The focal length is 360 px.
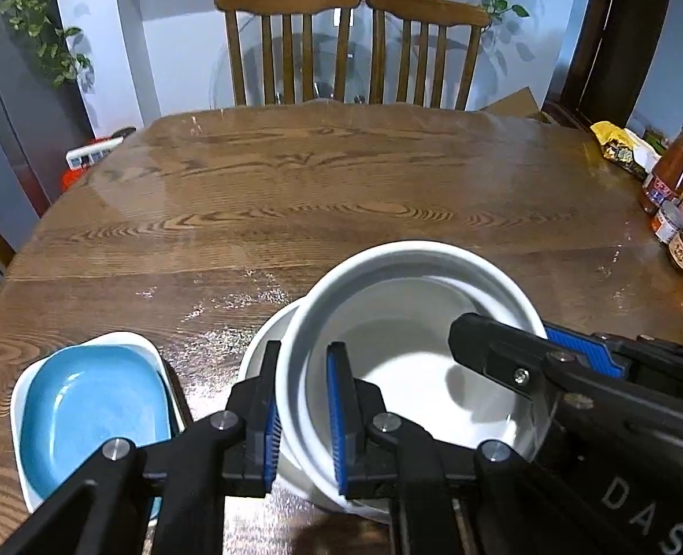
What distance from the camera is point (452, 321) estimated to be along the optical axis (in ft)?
0.419

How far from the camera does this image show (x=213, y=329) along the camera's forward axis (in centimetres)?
26.8

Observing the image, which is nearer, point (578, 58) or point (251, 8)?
point (251, 8)

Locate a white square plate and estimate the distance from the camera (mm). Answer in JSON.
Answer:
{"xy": [21, 395], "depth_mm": 179}

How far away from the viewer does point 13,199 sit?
710mm

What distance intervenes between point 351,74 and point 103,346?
1.264 m

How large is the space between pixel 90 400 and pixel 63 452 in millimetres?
48

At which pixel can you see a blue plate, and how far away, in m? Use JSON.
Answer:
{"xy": [91, 412], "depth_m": 0.197}

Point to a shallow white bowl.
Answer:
(255,356)

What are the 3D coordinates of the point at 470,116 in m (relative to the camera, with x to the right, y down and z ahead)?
(0.227, -0.273, 0.538)

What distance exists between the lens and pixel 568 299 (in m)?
0.317

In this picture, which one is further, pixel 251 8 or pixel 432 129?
pixel 251 8

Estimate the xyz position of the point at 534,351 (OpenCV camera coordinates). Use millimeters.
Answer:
(54, 21, 86)

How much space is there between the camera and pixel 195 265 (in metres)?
0.304

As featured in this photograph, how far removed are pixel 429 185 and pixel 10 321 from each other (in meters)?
0.494

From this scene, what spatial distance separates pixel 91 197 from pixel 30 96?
0.821 metres

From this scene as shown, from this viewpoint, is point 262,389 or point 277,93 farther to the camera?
point 277,93

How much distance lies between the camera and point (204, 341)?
26.1 cm

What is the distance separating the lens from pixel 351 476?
0.065m

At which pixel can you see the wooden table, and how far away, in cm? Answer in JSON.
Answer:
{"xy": [311, 187], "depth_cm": 38.3}

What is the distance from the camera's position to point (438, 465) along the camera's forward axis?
63 millimetres
